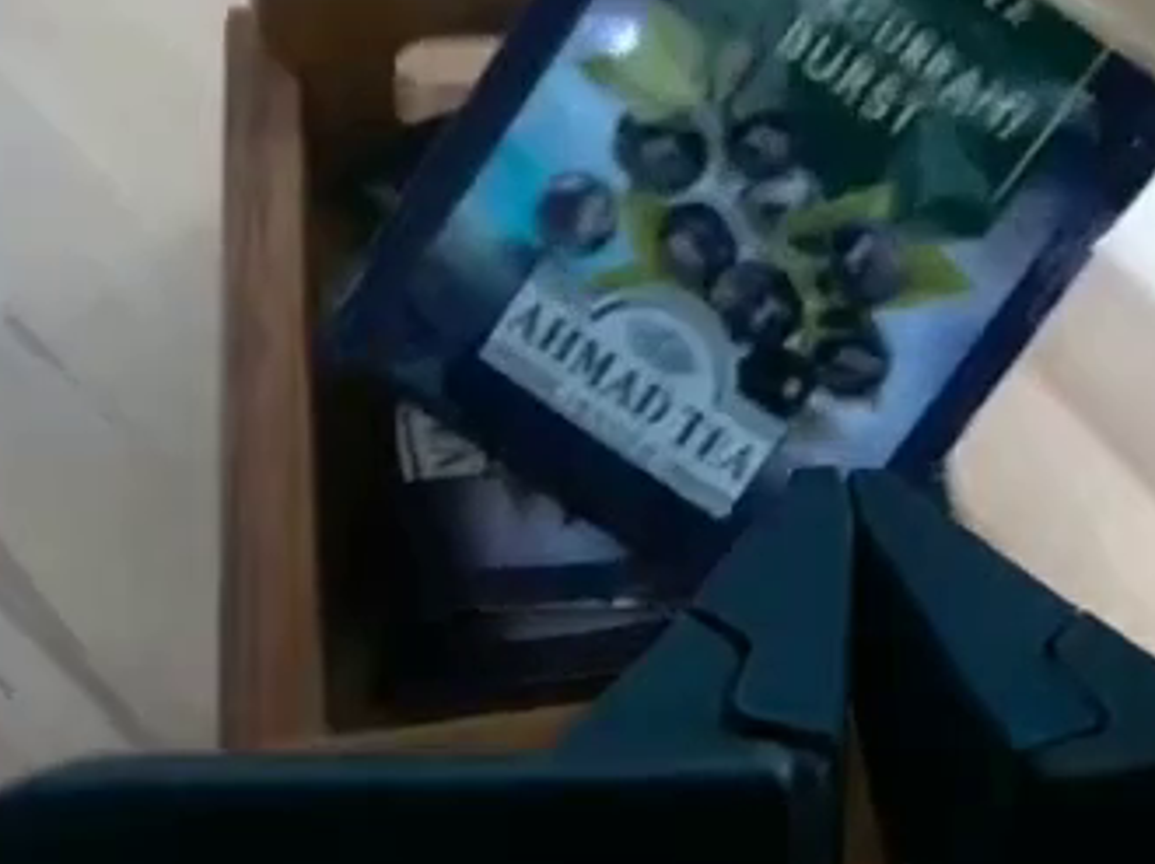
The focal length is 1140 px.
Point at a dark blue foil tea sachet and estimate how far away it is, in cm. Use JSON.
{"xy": [796, 152], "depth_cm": 11.9}
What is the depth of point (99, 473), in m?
0.153
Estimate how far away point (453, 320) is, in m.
0.121
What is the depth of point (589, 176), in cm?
11.9
